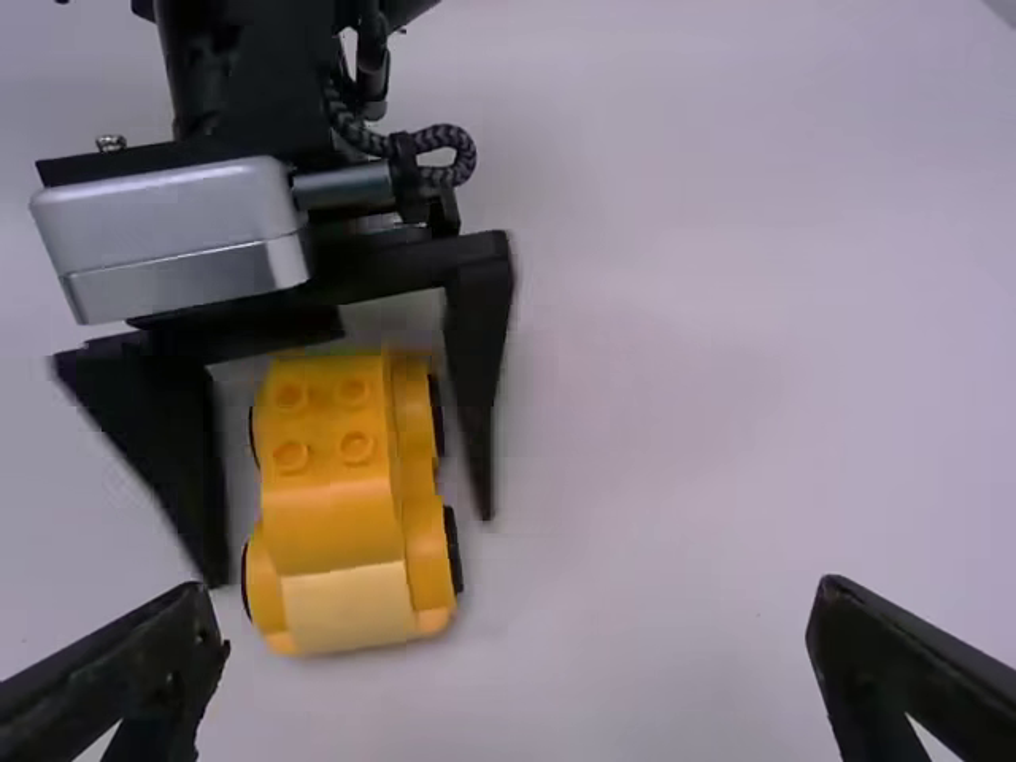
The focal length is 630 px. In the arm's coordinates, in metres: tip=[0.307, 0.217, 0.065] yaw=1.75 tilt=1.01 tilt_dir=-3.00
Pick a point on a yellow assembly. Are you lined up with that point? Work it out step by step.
Yellow assembly: pixel (351, 554)
Where the gripper would land if it went straight down: (500, 693)
Gap right in the picture ≈ -0.039 m
Gap up in the picture ≈ 0.027 m
Picture right, in the arm's axes = (cos(yaw), sin(yaw)) = (cos(1.75), sin(1.75)) = (-0.178, 0.984)
Picture up, in the arm's axes = (-sin(yaw), cos(yaw)) = (-0.984, -0.178)
Move = gap right · picture right + gap up · picture up = -0.039 · (-0.178, 0.984) + 0.027 · (-0.984, -0.178) = (-0.020, -0.043) m
Goal = tip + move = (0.307, 0.217) + (-0.020, -0.043) = (0.287, 0.174) m
Distance to move = √((-0.020)² + (-0.043)²) = 0.047 m
Lined up (within 0.02 m)? 0.047 ≥ 0.02, so no
